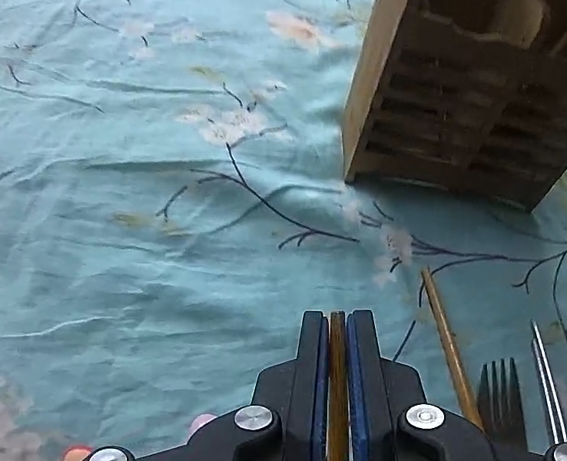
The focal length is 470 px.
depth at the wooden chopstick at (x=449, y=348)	225 mm.
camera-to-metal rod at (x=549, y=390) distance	220 mm.
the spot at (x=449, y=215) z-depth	281 mm.
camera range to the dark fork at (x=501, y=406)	211 mm.
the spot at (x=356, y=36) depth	392 mm.
